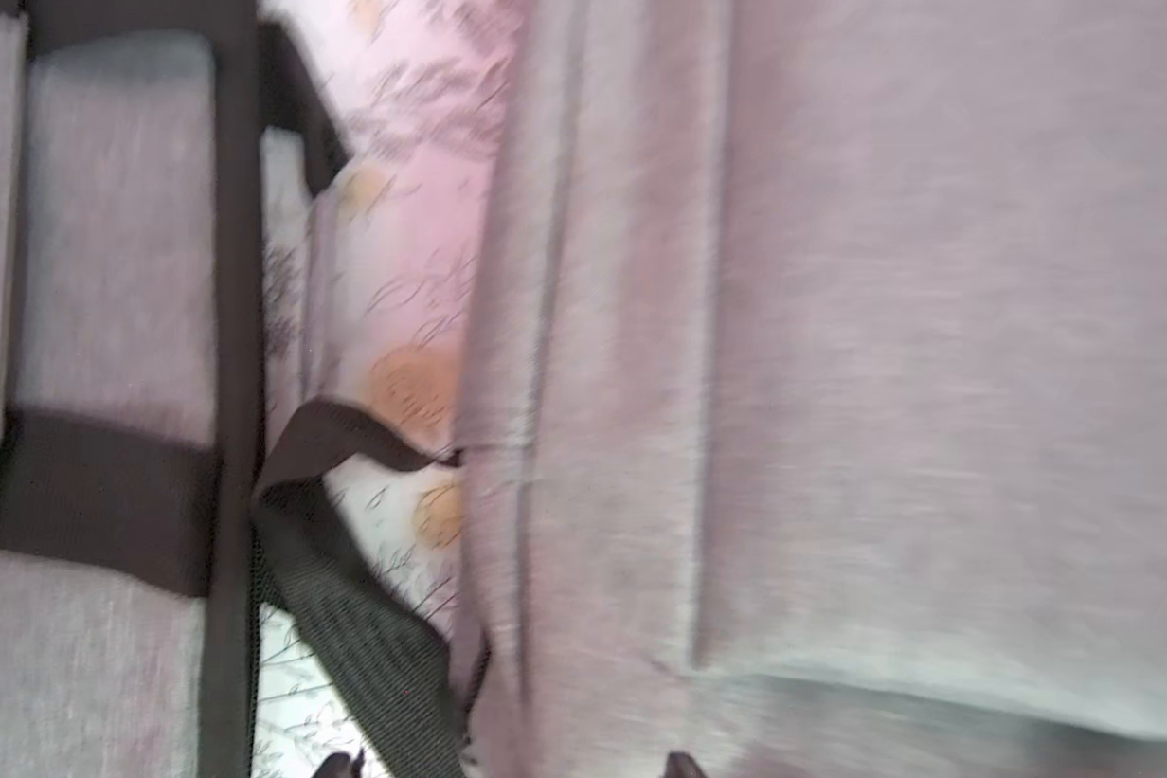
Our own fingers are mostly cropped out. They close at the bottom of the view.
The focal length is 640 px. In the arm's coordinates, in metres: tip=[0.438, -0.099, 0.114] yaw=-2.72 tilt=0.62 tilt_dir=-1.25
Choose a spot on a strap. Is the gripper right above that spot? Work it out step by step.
Strap: at (364, 642)
Where the gripper would land: (512, 701)
Offset right in the image ≈ -0.038 m
Offset up in the image ≈ 0.002 m
Image right, in the arm's axes = (cos(yaw), sin(yaw)) = (cos(-2.72), sin(-2.72)) = (-0.912, -0.409)
Image up, in the arm's axes = (-sin(yaw), cos(yaw)) = (0.409, -0.912)
Move = offset right * image right + offset up * image up = -0.038 * (-0.912, -0.409) + 0.002 * (0.409, -0.912) = (0.035, 0.014) m
New position = tip + move = (0.438, -0.099) + (0.035, 0.014) = (0.473, -0.085) m
Distance to move = sqrt(0.035^2 + 0.014^2) = 0.038 m
Lined up (within 0.02 m)? 0.038 >= 0.02, so no
